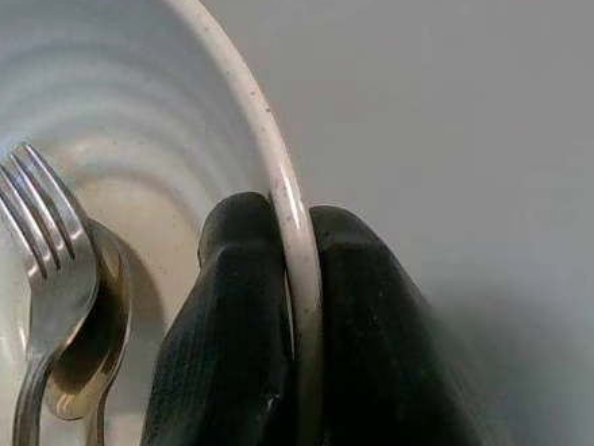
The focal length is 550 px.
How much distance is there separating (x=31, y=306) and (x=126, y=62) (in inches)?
2.93

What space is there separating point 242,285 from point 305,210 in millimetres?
15

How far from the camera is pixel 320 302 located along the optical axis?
7.4cm

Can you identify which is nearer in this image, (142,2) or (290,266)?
(290,266)

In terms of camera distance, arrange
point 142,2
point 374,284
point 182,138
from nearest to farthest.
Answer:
point 374,284, point 142,2, point 182,138

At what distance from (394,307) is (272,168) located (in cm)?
2.6

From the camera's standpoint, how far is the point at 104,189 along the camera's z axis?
0.15 m

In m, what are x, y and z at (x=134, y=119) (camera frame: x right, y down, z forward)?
(-0.042, -0.027, 0.136)

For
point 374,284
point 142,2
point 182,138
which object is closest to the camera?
point 374,284

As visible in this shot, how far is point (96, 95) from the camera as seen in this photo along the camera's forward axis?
138 mm

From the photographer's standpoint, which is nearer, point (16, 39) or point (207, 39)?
point (207, 39)

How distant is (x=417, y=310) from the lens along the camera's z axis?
0.07 meters

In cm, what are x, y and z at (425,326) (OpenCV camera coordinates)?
(1.5, 1.2, 6.7)

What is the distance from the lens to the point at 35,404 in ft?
0.45

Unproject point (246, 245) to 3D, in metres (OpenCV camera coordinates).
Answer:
(-0.007, 0.003, 0.074)

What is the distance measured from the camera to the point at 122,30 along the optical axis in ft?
0.39

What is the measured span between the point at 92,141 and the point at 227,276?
3.68 inches

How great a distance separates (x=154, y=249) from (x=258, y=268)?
0.07 meters

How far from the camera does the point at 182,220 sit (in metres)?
0.13

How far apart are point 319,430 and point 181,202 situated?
76 mm

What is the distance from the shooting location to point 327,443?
0.229 ft

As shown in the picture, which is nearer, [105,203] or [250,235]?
[250,235]

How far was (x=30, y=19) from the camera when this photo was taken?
0.411 feet
